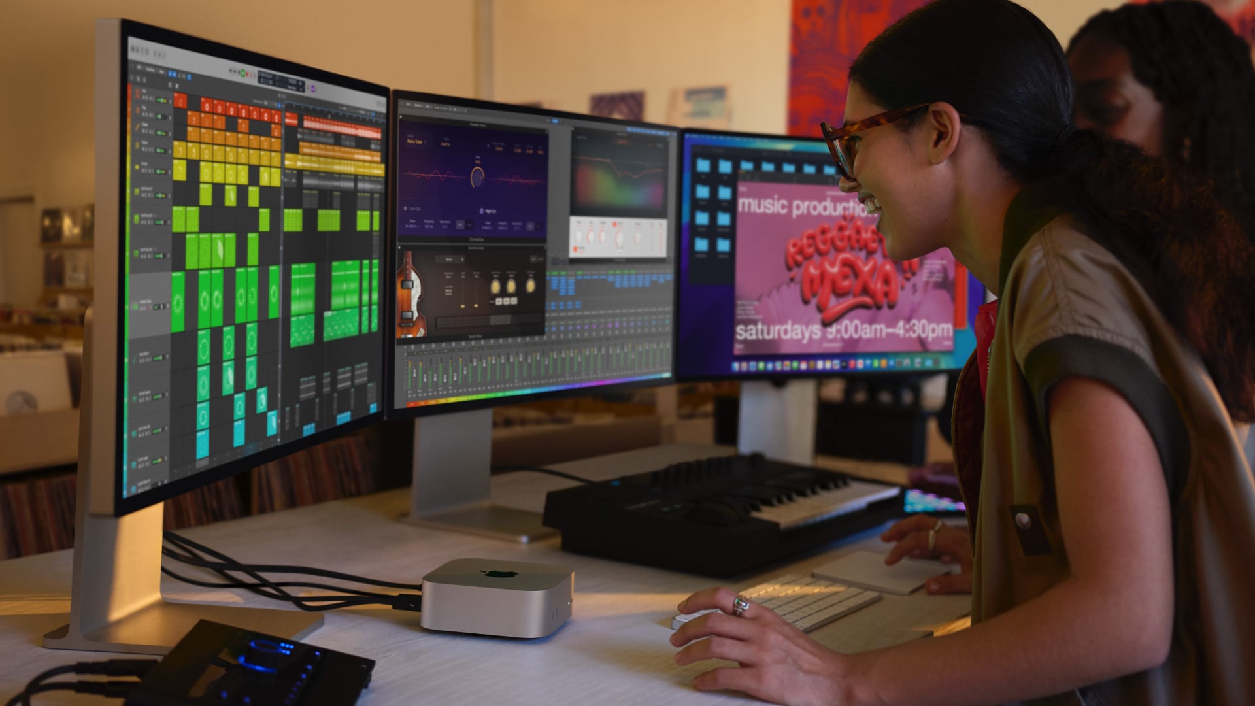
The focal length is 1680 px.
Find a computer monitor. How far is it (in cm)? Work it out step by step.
Location: (216, 302)
Opposite edges: (146, 648), (261, 55)
Apparent size = √((261 - 146)² + (648 - 55)²) = 604 px
Real size ≈ 50.6 cm
Distance from the camera = focal length · real size / apparent size = 1680 · 50.6 / 604 = 140.7 cm
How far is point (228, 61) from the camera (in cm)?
140.4
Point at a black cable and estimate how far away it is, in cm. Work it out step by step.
Location: (280, 567)
Opposite edges: (162, 549), (421, 589)
Apparent size = √((421 - 162)² + (589 - 549)²) = 262 px
Real size ≈ 26.0 cm
Distance from the camera = focal length · real size / apparent size = 1680 · 26.0 / 262 = 166.7 cm
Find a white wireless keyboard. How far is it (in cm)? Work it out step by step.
Location: (802, 602)
Opposite edges: (672, 620), (880, 597)
Apparent size = √((880 - 672)² + (620 - 597)²) = 209 px
Real size ≈ 19.7 cm
Distance from the camera = focal length · real size / apparent size = 1680 · 19.7 / 209 = 158.4 cm
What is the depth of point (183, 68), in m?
1.336
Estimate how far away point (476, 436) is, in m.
1.899
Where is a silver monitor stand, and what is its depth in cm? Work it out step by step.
Location: (132, 561)
Opposite edges: (87, 314), (174, 643)
Apparent size = √((174 - 87)² + (643 - 314)²) = 340 px
Real size ≈ 28.6 cm
Distance from the camera = focal length · real size / apparent size = 1680 · 28.6 / 340 = 141.3 cm
